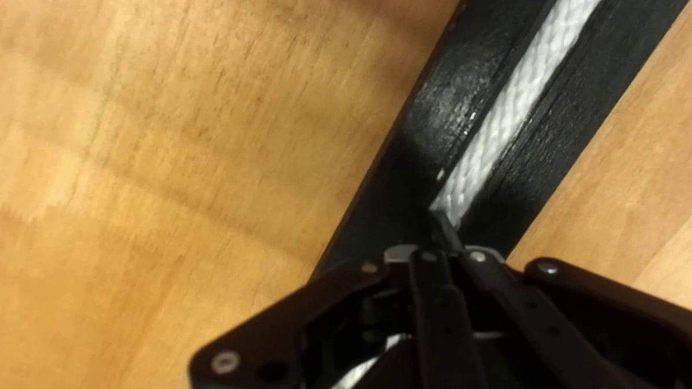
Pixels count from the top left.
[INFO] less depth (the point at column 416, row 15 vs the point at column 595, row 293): The point at column 595, row 293
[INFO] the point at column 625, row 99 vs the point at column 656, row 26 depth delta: 6.4cm
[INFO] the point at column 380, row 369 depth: 8.6cm
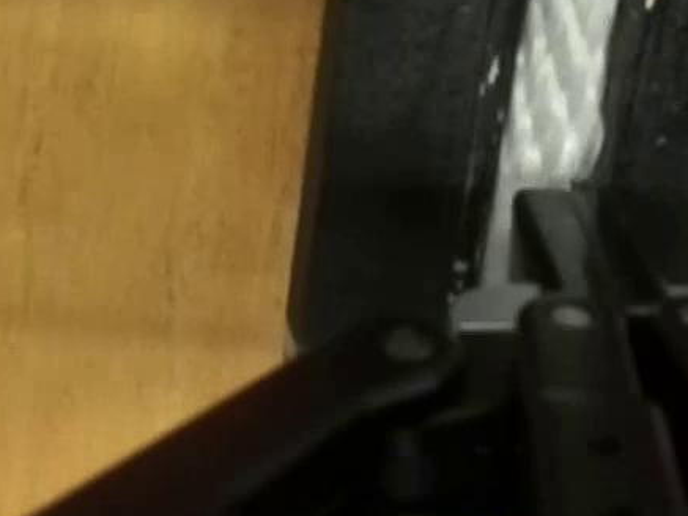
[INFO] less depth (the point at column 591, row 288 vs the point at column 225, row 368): The point at column 591, row 288
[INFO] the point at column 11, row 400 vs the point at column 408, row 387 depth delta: 12.0cm
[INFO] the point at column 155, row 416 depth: 24.1cm
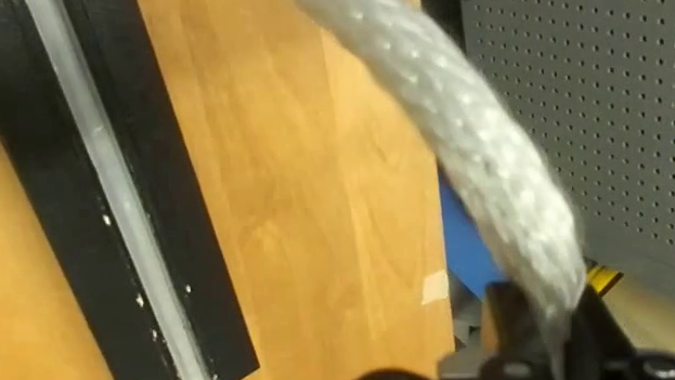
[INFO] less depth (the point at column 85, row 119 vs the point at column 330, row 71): The point at column 85, row 119
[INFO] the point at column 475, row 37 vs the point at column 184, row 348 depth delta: 83.7cm
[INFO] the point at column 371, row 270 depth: 52.3cm
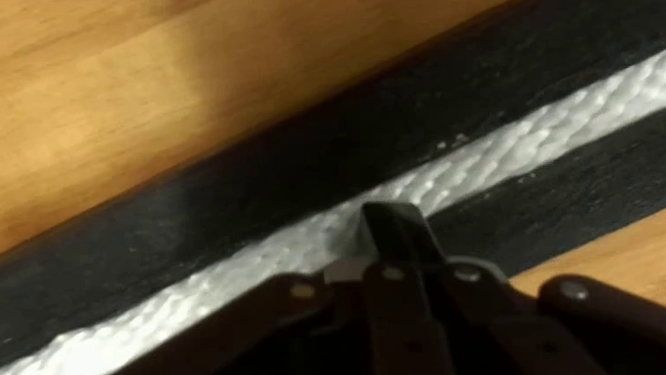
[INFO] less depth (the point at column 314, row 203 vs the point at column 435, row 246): The point at column 435, row 246
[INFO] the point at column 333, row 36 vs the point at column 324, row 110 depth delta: 4.7cm
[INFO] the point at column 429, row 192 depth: 17.3cm
